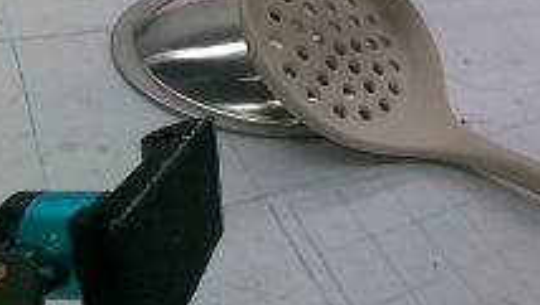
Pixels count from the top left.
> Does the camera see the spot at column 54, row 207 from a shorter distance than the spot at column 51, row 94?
yes
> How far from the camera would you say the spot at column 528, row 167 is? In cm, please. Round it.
around 20cm
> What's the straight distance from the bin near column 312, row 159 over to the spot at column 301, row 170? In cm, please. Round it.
not in this picture
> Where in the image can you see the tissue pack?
tissue pack not visible
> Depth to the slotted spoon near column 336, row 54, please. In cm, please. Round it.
around 23cm
